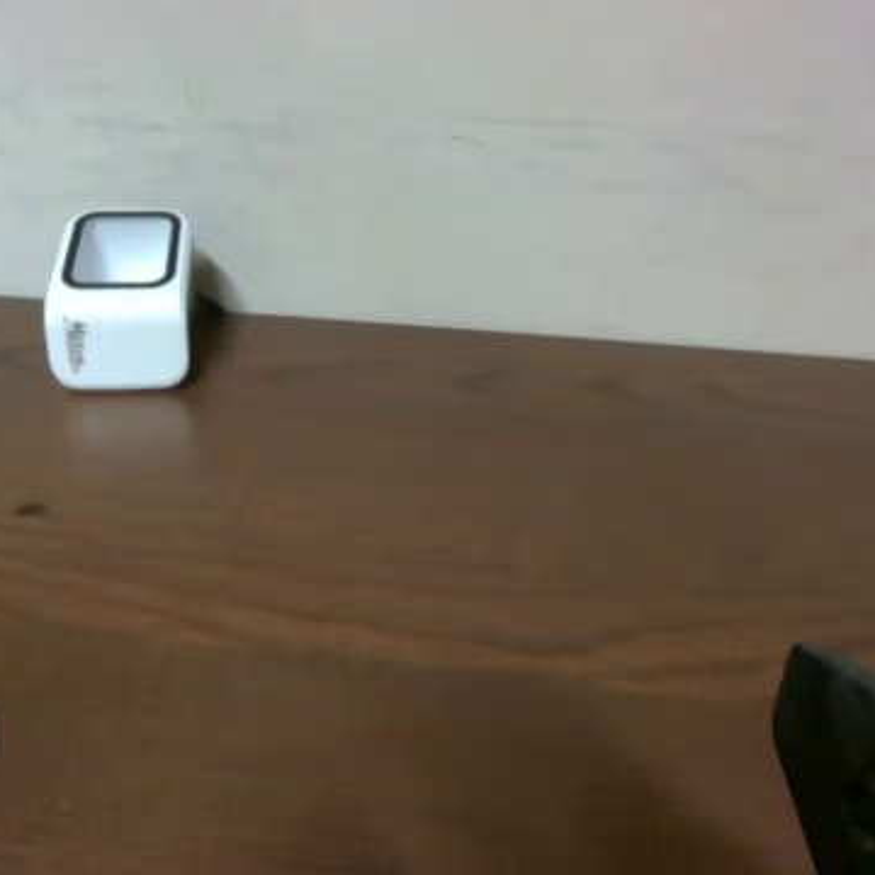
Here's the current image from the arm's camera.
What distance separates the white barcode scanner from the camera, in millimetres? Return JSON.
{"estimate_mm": 477}
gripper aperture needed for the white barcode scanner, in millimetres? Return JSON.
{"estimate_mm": 88}
